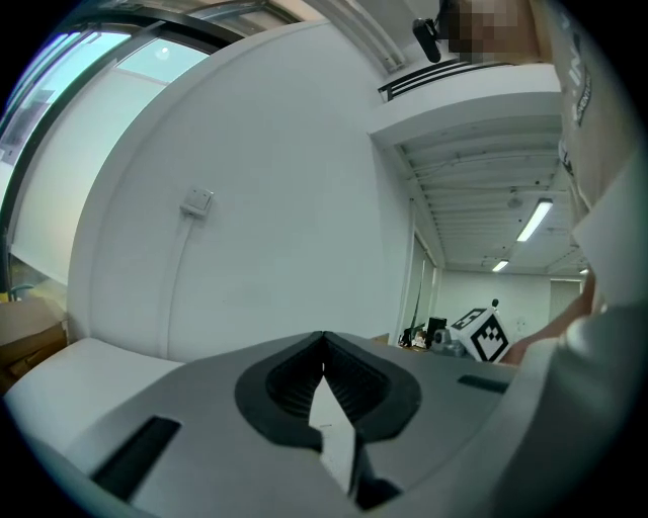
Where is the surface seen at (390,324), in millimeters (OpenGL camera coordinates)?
(655, -642, -1364)

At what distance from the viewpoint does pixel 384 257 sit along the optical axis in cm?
120.2

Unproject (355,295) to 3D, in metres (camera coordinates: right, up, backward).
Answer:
(0.207, -0.237, -0.950)

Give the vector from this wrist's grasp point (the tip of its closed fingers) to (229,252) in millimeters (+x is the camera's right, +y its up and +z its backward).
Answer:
(-329, 76, -363)

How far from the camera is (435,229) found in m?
2.460

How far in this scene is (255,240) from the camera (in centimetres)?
53.3

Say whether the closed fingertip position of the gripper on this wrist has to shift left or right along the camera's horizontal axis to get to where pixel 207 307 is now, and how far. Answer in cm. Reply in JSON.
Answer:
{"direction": "left", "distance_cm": 39.2}

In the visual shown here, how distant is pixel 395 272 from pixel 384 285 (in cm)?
26.7

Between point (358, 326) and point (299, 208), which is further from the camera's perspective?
point (358, 326)

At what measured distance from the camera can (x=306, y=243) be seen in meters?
0.685

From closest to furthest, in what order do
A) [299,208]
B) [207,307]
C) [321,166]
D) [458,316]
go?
[207,307]
[299,208]
[321,166]
[458,316]

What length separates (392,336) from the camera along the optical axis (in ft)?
4.651

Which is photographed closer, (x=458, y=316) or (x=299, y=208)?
(x=299, y=208)

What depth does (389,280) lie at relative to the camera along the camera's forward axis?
50.70 inches

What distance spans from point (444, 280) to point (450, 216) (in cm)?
273.8

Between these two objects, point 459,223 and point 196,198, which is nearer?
point 196,198

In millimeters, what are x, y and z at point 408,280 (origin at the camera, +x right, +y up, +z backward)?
(955, -245, -1581)

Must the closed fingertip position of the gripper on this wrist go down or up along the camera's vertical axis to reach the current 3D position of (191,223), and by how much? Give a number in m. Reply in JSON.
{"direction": "up", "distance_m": 0.167}

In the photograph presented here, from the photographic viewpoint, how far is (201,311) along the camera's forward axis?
1.342 ft

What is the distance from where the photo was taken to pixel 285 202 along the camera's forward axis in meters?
0.606

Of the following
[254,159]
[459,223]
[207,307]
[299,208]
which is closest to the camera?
[207,307]

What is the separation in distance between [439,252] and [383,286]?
3042 mm

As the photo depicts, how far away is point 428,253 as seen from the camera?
298.6cm

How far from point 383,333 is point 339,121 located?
172.0cm

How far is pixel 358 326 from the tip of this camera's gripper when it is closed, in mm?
996

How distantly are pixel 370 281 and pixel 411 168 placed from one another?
1.433 metres

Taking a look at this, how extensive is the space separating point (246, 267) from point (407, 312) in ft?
8.409
